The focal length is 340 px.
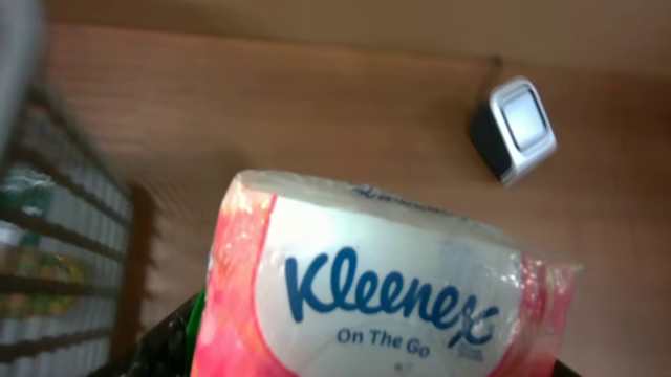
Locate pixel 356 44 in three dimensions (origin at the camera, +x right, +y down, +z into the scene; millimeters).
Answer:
(34, -238, 558)

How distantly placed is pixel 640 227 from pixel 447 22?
0.45 metres

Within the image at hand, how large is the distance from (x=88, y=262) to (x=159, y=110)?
0.26 m

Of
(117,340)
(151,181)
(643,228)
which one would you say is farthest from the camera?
(643,228)

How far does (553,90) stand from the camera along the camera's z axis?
1.977 feet

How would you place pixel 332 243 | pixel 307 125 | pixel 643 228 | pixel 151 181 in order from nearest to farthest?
pixel 332 243 → pixel 151 181 → pixel 307 125 → pixel 643 228

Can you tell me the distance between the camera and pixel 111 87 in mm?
468

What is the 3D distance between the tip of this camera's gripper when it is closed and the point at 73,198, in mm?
258

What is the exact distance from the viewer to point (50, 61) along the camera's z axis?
465 millimetres

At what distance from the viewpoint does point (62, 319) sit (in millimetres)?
246

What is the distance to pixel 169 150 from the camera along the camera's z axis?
45.3 centimetres

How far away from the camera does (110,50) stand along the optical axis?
0.49 metres

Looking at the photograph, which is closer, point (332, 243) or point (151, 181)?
point (332, 243)

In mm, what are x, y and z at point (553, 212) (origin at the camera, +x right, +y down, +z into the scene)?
(335, 35, 521)

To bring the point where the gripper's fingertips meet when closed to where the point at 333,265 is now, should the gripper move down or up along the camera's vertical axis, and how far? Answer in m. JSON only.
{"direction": "up", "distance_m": 0.023}

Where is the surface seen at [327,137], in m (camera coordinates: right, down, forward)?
(-0.012, -0.075, 0.498)

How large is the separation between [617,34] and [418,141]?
38.2 cm

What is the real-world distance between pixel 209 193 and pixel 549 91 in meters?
0.60

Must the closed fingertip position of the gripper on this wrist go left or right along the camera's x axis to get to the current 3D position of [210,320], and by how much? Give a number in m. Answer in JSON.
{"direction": "left", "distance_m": 0.019}

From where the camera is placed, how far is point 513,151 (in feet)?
1.53

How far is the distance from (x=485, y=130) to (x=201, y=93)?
1.358 ft

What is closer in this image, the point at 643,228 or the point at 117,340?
the point at 117,340

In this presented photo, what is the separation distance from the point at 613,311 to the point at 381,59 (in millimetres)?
514

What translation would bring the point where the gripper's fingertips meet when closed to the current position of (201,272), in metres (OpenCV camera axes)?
(-0.162, 0.068, 0.316)

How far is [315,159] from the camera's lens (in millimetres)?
484

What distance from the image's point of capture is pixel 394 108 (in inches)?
21.04

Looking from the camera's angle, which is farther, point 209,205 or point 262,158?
point 262,158
